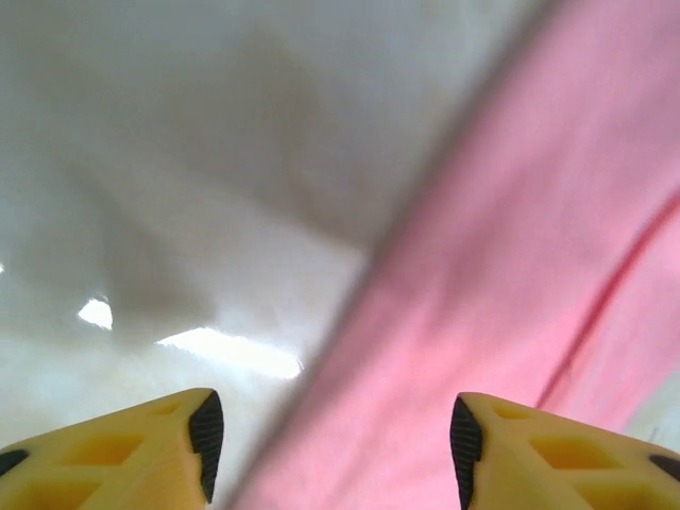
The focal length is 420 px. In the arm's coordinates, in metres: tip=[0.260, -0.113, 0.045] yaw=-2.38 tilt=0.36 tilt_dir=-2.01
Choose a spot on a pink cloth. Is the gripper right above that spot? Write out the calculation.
Pink cloth: at (525, 287)
Spot straight below the gripper: (299, 340)
Error right in the picture ≈ 0.079 m
Error up in the picture ≈ 0.008 m
Picture right, in the arm's axes = (cos(yaw), sin(yaw)) = (cos(-2.38), sin(-2.38)) = (-0.724, -0.690)
Picture up, in the arm's axes = (-sin(yaw), cos(yaw)) = (0.690, -0.724)
Move = error right * picture right + error up * picture up = 0.079 * (-0.724, -0.690) + 0.008 * (0.690, -0.724) = (-0.052, -0.060) m
Goal = tip + move = (0.260, -0.113) + (-0.052, -0.060) = (0.208, -0.173) m
Length of the move = sqrt((-0.052)^2 + (-0.060)^2) = 0.079 m
Lined up (within 0.02 m)? 0.079 >= 0.02, so no
